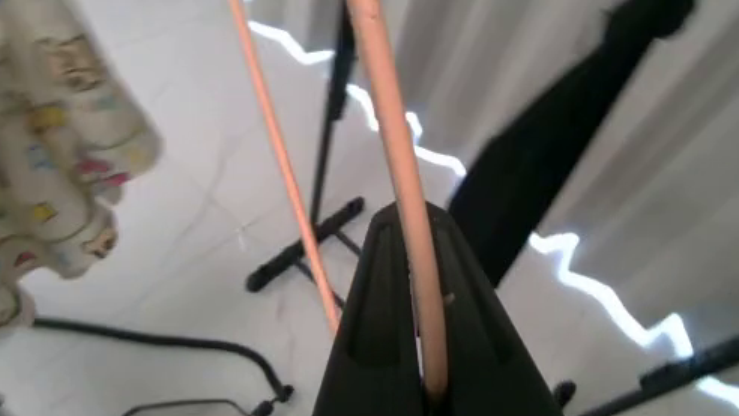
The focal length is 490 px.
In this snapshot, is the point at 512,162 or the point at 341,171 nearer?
the point at 512,162

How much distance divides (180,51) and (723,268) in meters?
1.632

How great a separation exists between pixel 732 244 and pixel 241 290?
3.662ft

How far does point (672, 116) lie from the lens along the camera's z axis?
0.979 m

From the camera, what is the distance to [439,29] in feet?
4.130

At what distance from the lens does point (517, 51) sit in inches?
44.79

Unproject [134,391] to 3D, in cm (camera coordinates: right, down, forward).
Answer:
(-50.4, 39.3, 101.4)

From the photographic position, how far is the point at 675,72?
93.9 centimetres

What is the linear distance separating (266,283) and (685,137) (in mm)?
984

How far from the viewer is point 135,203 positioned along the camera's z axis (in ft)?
4.145

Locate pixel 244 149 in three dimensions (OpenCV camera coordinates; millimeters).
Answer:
(-366, -171, 1424)

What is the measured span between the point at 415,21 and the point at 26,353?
3.953 feet

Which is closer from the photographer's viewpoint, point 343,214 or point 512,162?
point 512,162

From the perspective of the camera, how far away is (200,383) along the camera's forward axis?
1.049m

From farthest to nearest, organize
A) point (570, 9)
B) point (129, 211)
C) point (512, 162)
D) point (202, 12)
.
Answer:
point (202, 12) > point (129, 211) > point (570, 9) > point (512, 162)

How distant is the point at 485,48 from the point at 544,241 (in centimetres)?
56.6

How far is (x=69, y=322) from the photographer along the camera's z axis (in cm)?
106.9

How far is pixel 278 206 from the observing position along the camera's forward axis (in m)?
1.340

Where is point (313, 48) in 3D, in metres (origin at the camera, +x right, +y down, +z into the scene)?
(-0.182, -0.518, 1.597)

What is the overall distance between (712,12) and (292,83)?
1124 mm

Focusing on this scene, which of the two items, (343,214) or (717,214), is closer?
(717,214)

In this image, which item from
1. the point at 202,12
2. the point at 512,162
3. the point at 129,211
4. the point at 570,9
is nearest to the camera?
the point at 512,162

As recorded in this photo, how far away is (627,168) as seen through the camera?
1112 mm
